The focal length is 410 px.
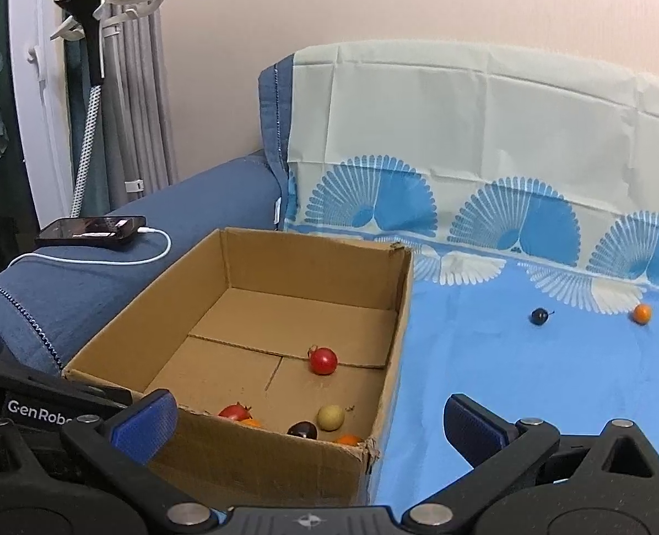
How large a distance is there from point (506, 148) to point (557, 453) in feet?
2.48

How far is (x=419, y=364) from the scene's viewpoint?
1.721ft

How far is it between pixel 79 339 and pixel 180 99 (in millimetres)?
960

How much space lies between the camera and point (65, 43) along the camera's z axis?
80.8 cm

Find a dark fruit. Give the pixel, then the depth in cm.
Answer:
[540, 316], 57.7 cm

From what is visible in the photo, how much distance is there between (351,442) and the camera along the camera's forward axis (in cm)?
33.1

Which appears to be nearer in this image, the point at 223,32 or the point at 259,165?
the point at 259,165

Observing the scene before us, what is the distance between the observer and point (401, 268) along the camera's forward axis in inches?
21.72

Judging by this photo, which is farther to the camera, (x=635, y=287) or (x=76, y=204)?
(x=76, y=204)

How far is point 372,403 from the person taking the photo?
0.43 meters

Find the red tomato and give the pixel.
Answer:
(232,411)

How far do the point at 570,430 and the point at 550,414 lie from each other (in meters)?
0.03

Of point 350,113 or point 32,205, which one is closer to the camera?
point 350,113

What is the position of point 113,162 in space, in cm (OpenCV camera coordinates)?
(-54.4, -27.8, 92.7)

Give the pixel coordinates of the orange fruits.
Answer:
[348,440]

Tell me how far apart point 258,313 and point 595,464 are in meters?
0.54

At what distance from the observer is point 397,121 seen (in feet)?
2.55

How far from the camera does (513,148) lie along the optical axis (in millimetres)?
716

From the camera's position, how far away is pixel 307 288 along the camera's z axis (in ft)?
1.99

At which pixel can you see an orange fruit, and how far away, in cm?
(641, 314), 55.9 cm

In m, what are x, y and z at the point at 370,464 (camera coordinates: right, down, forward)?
(0.029, 0.132, 0.256)
